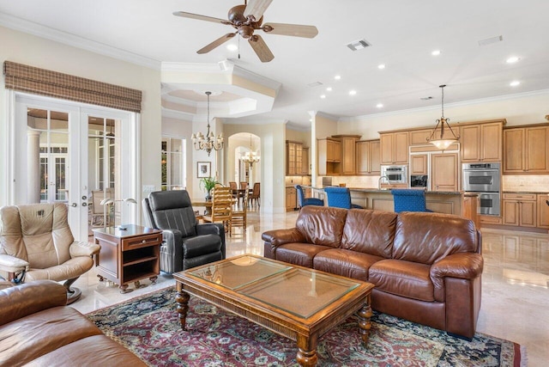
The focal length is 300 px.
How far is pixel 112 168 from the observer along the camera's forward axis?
4.46 meters

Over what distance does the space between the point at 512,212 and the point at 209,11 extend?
719cm

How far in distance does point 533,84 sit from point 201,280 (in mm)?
7424

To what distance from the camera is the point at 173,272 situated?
11.4 ft

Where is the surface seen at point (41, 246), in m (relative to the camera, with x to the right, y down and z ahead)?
(-2.31, 0.62, 2.93)

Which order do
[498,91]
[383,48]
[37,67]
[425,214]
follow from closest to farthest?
[425,214] → [37,67] → [383,48] → [498,91]

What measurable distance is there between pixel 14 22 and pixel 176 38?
180cm

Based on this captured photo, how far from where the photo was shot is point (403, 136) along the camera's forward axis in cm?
780

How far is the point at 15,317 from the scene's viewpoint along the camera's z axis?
1631mm

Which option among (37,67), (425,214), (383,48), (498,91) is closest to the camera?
(425,214)

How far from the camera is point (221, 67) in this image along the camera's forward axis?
4.95 m

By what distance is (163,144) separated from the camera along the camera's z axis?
7.71m

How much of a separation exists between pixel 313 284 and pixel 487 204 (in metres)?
6.29

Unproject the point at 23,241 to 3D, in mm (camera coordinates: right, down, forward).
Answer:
(-2415, 553, 2852)

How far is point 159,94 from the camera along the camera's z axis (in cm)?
493

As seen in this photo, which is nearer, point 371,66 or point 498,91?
point 371,66

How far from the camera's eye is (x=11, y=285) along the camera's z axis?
2.01 metres

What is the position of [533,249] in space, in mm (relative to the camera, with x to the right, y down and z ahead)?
(4279, 1093, 4902)

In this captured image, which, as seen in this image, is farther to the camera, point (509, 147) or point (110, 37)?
point (509, 147)

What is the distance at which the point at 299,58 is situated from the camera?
466cm

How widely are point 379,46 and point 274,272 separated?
3.58 m

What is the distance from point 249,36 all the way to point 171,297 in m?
2.64
